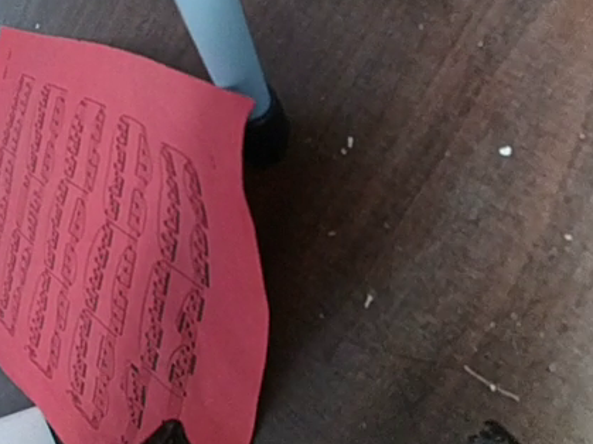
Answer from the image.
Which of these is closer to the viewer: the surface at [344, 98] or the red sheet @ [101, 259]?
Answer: the surface at [344, 98]
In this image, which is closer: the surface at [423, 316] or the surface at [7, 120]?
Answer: the surface at [423, 316]
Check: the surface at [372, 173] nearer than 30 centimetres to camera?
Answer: yes
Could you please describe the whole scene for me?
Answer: A red sheet covered in rows of dark outlined markings lies on a dark brown wood-look surface. A light blue-grey leg with a black foot stands beside it, and small pale bits of debris are scattered around. Part of a white object shows at the lower-left edge.
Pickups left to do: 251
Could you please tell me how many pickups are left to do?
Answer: 251 pickups
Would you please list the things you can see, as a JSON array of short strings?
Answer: ["red sheet with dark markings", "light blue-grey leg with a black foot", "dark brown wood-look surface", "small pale crumbs", "white object at the lower-left edge"]
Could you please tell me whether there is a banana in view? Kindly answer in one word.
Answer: No
